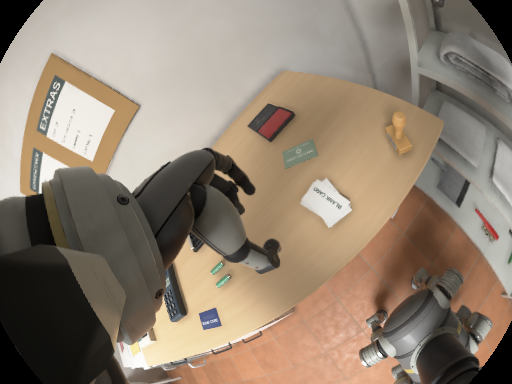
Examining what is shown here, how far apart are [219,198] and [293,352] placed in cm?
145.7

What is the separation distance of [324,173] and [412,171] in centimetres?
18.4

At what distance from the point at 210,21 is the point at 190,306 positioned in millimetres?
920

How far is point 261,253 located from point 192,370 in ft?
8.59

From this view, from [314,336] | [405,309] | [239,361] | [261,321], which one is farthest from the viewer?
[239,361]

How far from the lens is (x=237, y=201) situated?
5.52 inches

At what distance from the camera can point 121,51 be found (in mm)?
285

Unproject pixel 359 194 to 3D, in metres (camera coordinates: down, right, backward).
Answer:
(0.005, 0.189, -0.277)

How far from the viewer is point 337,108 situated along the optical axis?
0.37 meters

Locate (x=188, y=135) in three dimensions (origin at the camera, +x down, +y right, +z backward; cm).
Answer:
(-21.2, -25.3, -59.0)

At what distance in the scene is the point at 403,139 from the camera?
0.23 meters

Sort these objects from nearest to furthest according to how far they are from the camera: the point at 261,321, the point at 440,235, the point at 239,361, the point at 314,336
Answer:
the point at 261,321, the point at 440,235, the point at 314,336, the point at 239,361

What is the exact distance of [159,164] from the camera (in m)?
0.59

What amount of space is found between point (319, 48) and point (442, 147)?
712mm

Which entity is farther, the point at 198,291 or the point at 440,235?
the point at 440,235

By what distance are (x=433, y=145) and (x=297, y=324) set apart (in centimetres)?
129.8

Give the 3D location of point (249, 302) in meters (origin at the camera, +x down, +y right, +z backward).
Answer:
(0.244, -0.014, -0.327)

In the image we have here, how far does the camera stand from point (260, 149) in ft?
1.58

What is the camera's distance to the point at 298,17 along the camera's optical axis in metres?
0.44

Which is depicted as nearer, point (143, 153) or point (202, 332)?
point (202, 332)

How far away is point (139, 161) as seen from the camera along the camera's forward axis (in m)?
0.54

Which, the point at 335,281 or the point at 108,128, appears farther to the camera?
the point at 335,281

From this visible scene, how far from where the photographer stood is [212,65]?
0.47 metres
